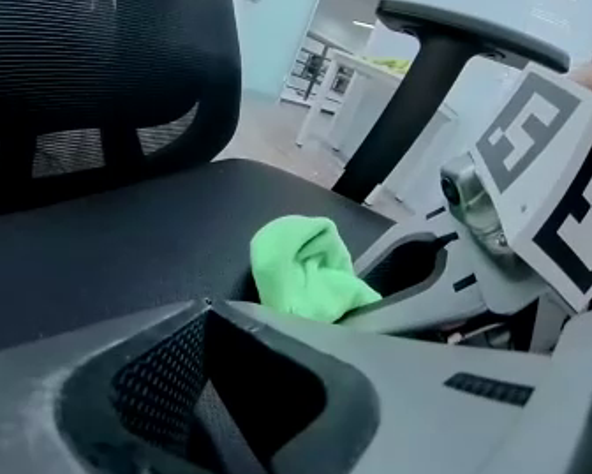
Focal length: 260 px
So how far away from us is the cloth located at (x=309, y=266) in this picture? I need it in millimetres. It's roughly 169 millimetres from the lens.
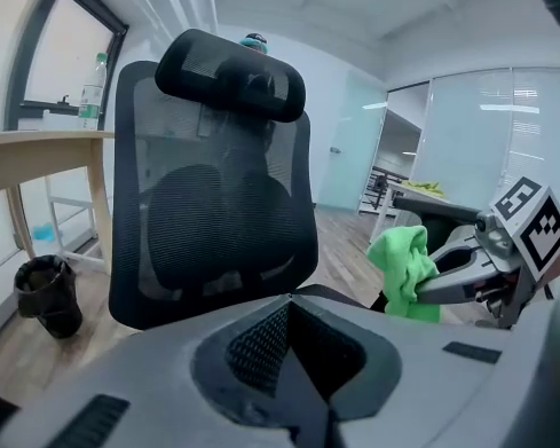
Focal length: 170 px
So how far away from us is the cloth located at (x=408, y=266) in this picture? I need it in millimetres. It's roughly 155 millimetres from the lens.
